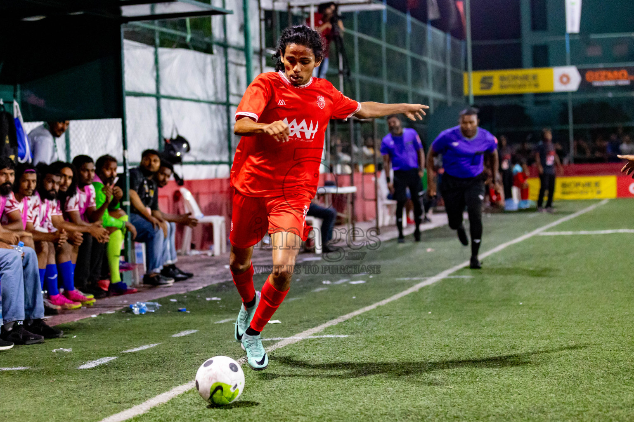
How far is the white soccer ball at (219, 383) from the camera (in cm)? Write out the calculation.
Endpoints: (195, 380), (244, 380)
Actual span ≈ 26.4 cm
Apparent span = 244 − 195 = 49 px
Focal length ≈ 750 px
Depth = focal length × actual span / apparent span = 750 × 26.4 / 49 = 404.1 cm
